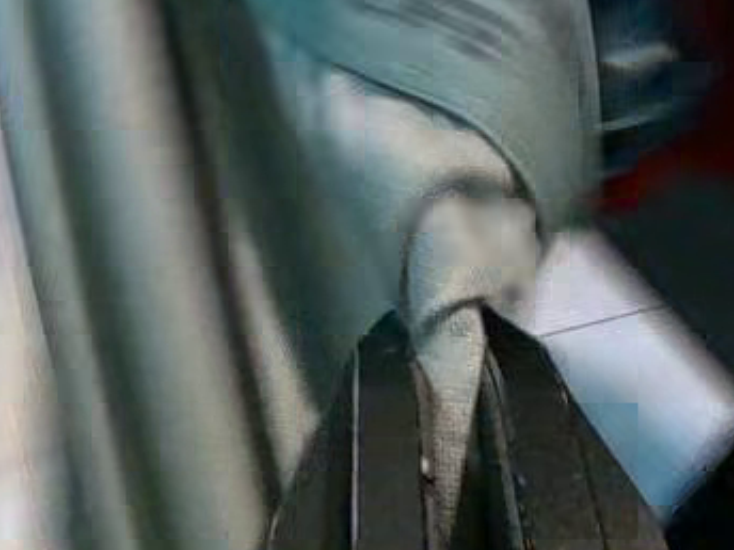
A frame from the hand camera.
What is the distance between the camera and the surface at (x=464, y=30)?

Estimated at 4.5 inches.

What is the depth value of the surface at (x=163, y=120)?

It's roughly 5.0 inches from the lens.

Which of the surface at (x=301, y=544) and the surface at (x=425, y=62) is at the front, depth-wise?

The surface at (x=301, y=544) is nearer.

Compare the surface at (x=498, y=510) with the surface at (x=67, y=182): which one is closer to the camera?

That's the surface at (x=498, y=510).

